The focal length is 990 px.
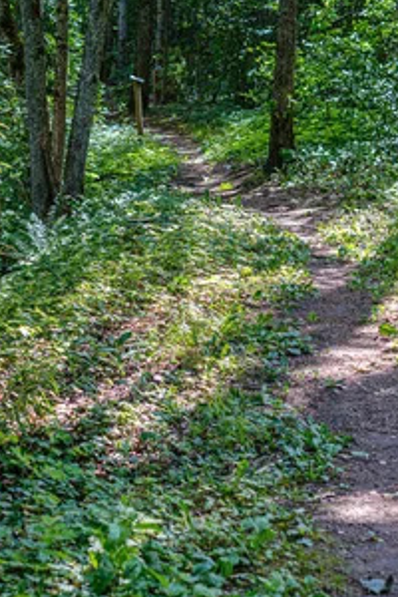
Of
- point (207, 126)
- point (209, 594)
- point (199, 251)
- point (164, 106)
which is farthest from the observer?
point (164, 106)

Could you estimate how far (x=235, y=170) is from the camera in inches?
736

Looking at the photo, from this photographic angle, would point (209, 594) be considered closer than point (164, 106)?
Yes

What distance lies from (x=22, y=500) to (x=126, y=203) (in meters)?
8.07

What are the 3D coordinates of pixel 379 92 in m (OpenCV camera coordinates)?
(2.94, -3.36, 16.06)

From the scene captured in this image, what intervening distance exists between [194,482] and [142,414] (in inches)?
41.2

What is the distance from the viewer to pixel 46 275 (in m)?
9.39

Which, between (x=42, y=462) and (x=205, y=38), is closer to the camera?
(x=42, y=462)

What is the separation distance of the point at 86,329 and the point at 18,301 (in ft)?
2.39

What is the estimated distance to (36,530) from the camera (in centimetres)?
484

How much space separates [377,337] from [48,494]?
395 centimetres

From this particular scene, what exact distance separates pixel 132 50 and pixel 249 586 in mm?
39740

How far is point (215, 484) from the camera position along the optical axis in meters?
5.85

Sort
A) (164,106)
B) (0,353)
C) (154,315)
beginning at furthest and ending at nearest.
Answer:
(164,106)
(154,315)
(0,353)

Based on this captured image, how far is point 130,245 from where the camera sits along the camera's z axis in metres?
10.7

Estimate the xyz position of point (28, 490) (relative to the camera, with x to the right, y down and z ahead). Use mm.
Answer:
(-947, 1063, 5542)

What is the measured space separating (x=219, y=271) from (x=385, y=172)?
15.6 feet

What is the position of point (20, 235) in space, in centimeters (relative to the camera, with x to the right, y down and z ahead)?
(-208, -73, 1144)

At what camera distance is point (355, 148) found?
15.6 m

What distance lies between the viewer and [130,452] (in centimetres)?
631

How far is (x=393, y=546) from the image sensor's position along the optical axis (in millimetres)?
5276

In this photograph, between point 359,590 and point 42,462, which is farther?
point 42,462

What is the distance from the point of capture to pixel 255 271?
10.3 meters
